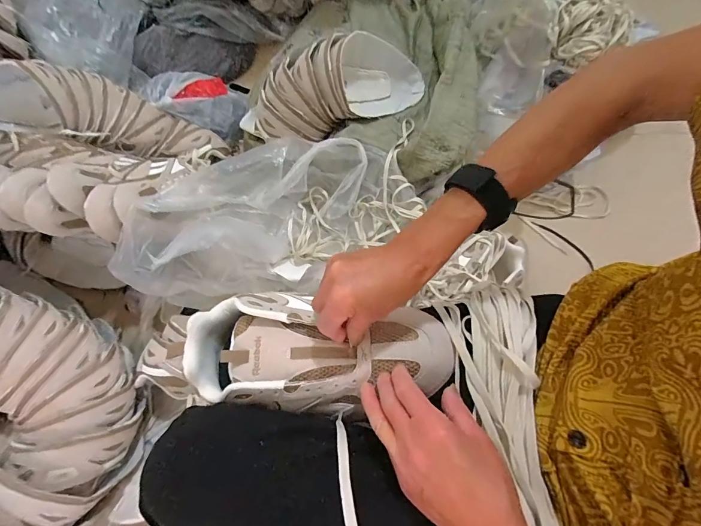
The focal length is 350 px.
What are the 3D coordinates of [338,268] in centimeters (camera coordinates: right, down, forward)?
(-1.0, 0.5, 27.6)

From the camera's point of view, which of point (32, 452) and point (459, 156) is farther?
point (459, 156)

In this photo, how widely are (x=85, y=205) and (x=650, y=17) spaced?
170.4cm

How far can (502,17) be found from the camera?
2.575ft

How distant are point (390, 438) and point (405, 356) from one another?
7.4 cm

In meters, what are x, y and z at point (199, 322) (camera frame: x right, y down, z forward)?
(-0.154, 0.061, 0.354)

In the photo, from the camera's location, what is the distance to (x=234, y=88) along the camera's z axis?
95.1cm

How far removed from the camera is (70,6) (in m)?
0.85

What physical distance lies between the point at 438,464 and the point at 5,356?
0.62 meters

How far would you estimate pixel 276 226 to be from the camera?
2.230 feet

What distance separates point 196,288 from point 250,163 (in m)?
0.25

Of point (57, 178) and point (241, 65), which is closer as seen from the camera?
point (57, 178)

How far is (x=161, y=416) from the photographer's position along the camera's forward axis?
64.2 cm

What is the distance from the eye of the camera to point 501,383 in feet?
1.02

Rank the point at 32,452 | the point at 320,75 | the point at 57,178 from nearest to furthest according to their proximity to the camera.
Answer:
the point at 32,452, the point at 57,178, the point at 320,75

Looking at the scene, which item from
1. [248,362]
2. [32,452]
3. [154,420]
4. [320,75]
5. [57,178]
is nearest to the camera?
[248,362]

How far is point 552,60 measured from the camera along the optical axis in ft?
2.36

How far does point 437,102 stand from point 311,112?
0.826ft

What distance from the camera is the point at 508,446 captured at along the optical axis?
0.29 m

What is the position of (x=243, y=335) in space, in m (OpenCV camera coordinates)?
(-0.099, 0.067, 0.323)

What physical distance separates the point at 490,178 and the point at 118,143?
2.432ft

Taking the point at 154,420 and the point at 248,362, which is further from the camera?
the point at 154,420

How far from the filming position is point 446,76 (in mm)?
710
